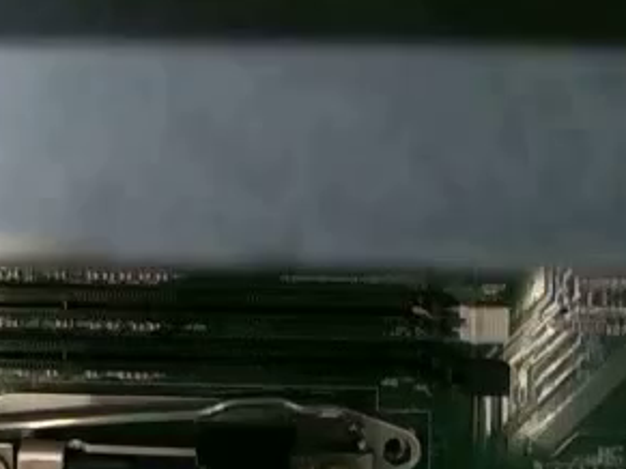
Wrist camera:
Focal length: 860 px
[INFO] distance camera to the point at x=257, y=349: 17.6 centimeters
[INFO] range to the point at x=110, y=465: 17.1 centimeters
[INFO] distance camera to the point at x=530, y=452: 18.6 centimeters
